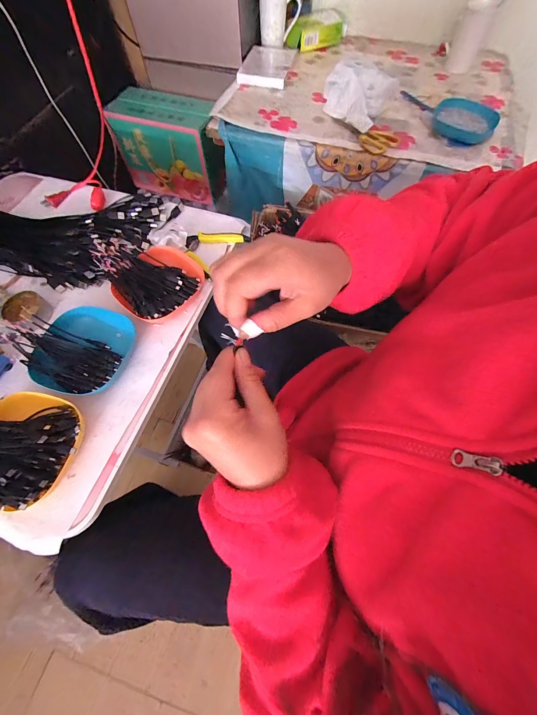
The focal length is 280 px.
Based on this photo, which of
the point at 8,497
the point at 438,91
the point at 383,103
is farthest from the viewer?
the point at 438,91

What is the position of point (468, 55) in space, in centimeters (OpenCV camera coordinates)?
(56.8, -85.9, 79.4)

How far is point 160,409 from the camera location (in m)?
0.913

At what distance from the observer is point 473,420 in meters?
0.183

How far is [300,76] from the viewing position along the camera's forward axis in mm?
777

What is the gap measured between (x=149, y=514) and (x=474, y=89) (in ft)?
4.079

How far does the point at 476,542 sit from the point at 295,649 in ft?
0.505

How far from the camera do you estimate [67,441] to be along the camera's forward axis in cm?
36.2

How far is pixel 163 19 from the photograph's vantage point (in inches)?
29.74

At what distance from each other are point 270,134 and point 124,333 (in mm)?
590

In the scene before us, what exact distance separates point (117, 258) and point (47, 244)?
0.157m

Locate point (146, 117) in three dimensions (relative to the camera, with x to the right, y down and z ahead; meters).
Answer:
(-0.354, -0.696, 0.811)

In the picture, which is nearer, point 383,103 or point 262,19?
point 383,103

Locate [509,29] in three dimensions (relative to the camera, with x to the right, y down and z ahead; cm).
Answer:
(63.3, -86.3, 73.4)

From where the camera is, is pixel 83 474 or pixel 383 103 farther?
pixel 383 103

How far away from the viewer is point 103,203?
58.2 cm

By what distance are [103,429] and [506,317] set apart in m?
0.460

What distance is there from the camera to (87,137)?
0.821 meters

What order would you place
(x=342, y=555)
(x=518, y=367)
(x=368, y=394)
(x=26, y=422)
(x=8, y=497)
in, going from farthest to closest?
(x=26, y=422) → (x=8, y=497) → (x=368, y=394) → (x=342, y=555) → (x=518, y=367)

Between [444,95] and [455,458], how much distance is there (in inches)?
39.08

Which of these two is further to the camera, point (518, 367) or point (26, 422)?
point (26, 422)

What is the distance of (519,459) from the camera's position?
0.162 meters

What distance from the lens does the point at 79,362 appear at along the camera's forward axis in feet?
1.391
